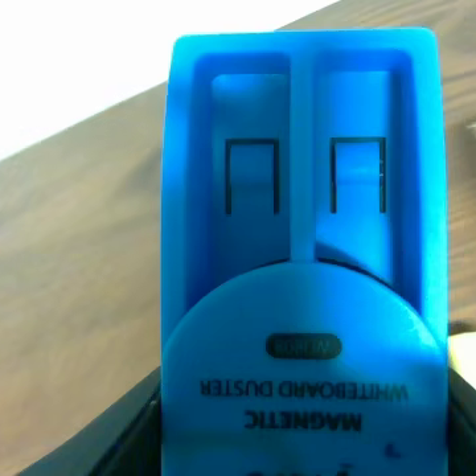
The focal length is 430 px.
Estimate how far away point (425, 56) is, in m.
0.079
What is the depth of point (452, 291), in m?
0.276
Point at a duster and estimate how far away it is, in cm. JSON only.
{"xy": [306, 265], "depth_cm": 7.2}
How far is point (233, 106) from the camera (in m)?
0.084
